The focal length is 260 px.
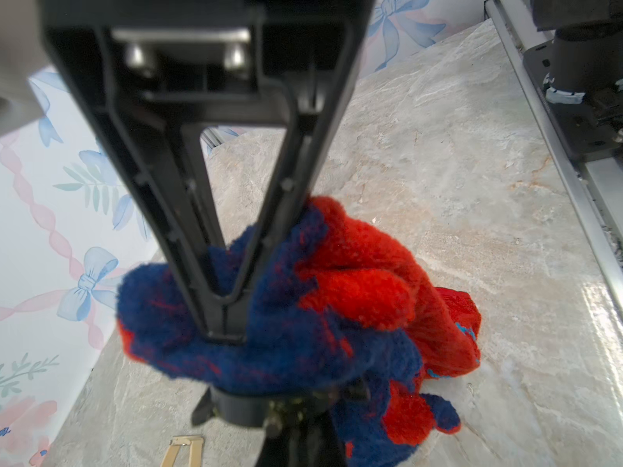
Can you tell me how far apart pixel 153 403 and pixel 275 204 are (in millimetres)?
420

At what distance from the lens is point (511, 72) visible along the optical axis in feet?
1.206

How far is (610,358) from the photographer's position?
18.1 cm

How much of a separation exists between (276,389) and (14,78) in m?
0.118

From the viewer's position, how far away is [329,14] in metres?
0.048

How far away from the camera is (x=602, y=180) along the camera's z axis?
0.246 meters

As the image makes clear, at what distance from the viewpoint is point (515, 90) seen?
34.6cm

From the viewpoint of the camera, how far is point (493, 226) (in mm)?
265

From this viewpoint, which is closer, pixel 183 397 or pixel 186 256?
pixel 186 256

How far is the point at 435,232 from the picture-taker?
0.290m

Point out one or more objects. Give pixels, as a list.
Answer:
- towel (357, 274)
- black round watch (256, 408)

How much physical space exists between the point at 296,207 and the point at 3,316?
0.617 m

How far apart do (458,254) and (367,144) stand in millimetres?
236

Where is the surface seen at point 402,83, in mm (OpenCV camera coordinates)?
(162, -252, 479)

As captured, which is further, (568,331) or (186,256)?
(568,331)

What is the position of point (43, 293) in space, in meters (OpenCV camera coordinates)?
(-0.480, 0.100, 0.444)

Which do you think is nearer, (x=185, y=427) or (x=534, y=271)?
(x=534, y=271)

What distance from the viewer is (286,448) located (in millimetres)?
63
